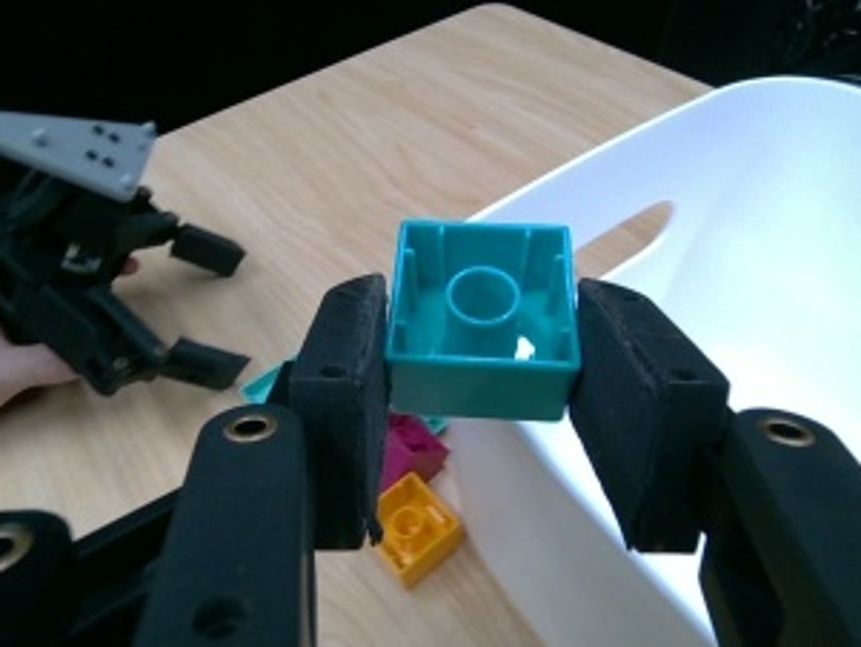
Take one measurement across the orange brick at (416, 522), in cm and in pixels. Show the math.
Real size ≈ 3.3 cm
Opposite edges: (380, 555), (442, 500)
Apparent size = sqrt((442 - 380)^2 + (555 - 500)^2) = 83 px
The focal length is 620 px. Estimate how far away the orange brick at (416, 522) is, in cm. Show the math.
Depth = focal length * real size / apparent size = 620 * 3.3 / 83 = 24.7 cm
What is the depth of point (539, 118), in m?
0.492
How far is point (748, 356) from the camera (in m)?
0.295
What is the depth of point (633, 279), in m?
0.260
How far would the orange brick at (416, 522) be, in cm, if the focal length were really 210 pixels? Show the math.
Depth = focal length * real size / apparent size = 210 * 3.3 / 83 = 8.3 cm
